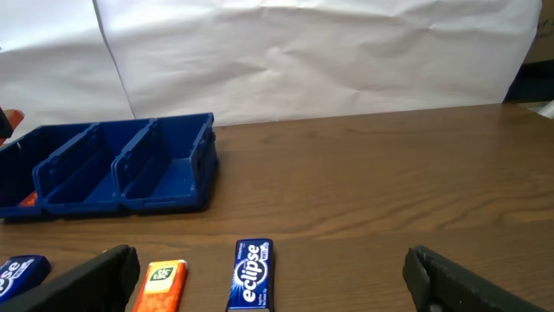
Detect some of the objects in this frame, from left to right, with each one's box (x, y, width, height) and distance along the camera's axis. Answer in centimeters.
- blue eclipse gum pack: [0, 255, 51, 47]; 27.8 cm
- blue plastic bin: [0, 124, 90, 94]; 41.7 cm
- blue plastic bin: [33, 120, 117, 95]; 40.5 cm
- blue plastic bin: [113, 114, 105, 97]; 48.5 cm
- orange tic tac box: [132, 260, 55, 52]; 26.3 cm
- blue eclipse gum pack: [227, 238, 47, 74]; 25.6 cm

